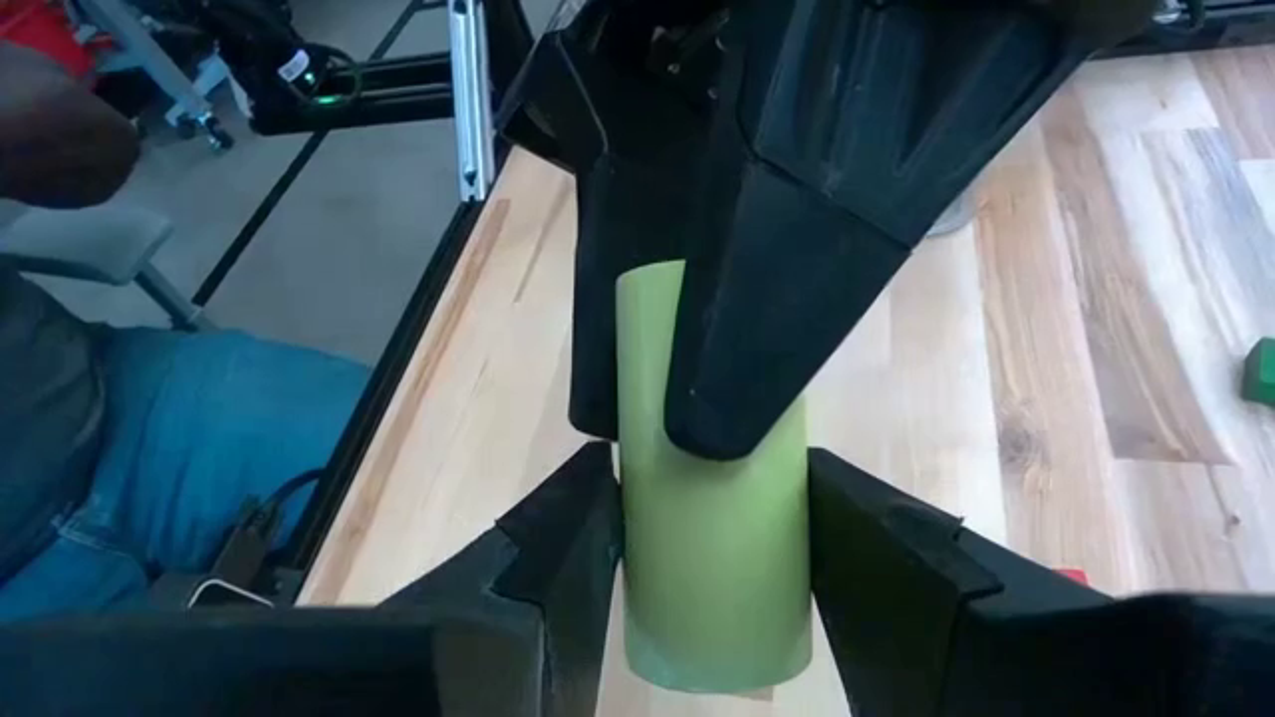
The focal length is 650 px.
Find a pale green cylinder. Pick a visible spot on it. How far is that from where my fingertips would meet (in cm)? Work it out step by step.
Where the fingertips would meet: pixel (710, 472), depth ≈ 10.9 cm
Pale green cylinder: pixel (714, 514), depth ≈ 8.6 cm
Ahead = object depth - fingertip depth = 8.6 - 10.9 = -2.3 cm
Right of the fingertips ≈ -0.2 cm
Down from the fingertips ≈ 0.2 cm
Straight-line distance = sqrt(ahead^2 + right^2 + down^2) = sqrt((-2.3)^2 + (-0.2)^2 + 0.2^2) = 2.3 cm
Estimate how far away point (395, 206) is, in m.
1.880
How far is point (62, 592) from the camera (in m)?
0.618
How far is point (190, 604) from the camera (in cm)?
26.1
